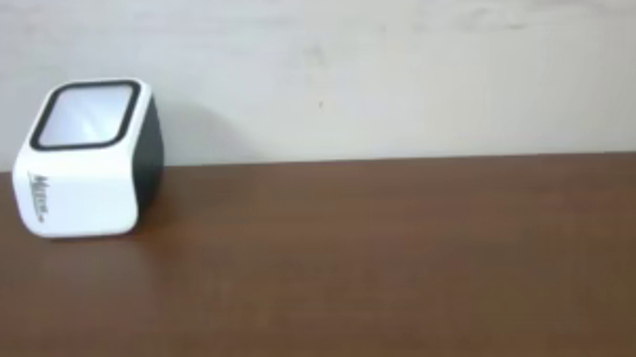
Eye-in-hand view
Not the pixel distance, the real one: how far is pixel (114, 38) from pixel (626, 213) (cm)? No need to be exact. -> roughly 45 cm
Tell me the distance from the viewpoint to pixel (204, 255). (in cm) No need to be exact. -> Maybe 50 cm.
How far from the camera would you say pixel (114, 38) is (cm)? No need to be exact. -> Approximately 63 cm.
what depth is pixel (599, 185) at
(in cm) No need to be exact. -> 54 cm from the camera.
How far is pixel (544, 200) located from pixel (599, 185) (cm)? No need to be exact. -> Best guess: 5 cm.
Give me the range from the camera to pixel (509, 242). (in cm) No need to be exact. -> 47 cm.
